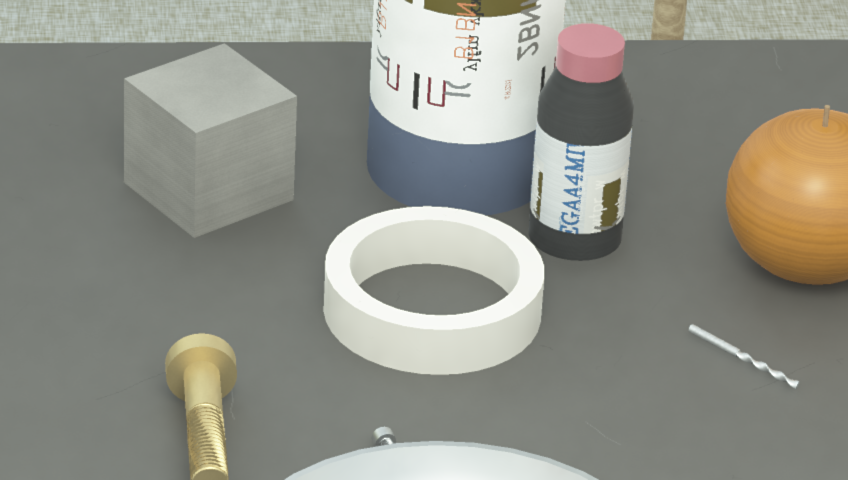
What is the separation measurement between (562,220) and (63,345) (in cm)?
23.7

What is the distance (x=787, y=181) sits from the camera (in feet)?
5.520

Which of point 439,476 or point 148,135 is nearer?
point 439,476

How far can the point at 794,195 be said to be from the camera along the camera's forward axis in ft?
5.514

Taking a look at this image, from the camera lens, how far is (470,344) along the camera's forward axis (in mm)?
1648

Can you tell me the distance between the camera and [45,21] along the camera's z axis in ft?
10.753

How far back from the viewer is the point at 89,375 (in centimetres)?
164.1

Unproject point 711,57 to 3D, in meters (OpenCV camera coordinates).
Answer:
(0.144, -0.091, 1.892)

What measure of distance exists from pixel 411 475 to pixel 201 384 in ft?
0.367

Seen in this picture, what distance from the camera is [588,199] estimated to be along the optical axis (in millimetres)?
1715

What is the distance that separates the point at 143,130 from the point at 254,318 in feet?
0.380

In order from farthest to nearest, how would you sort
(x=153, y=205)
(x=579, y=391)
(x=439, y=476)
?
1. (x=153, y=205)
2. (x=579, y=391)
3. (x=439, y=476)

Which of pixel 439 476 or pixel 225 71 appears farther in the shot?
pixel 225 71

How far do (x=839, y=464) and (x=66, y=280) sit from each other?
1.172 ft

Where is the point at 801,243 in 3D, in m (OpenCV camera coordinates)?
(0.168, 0.002, 1.686)

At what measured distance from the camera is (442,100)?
67.98 inches

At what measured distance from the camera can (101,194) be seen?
1.761 metres
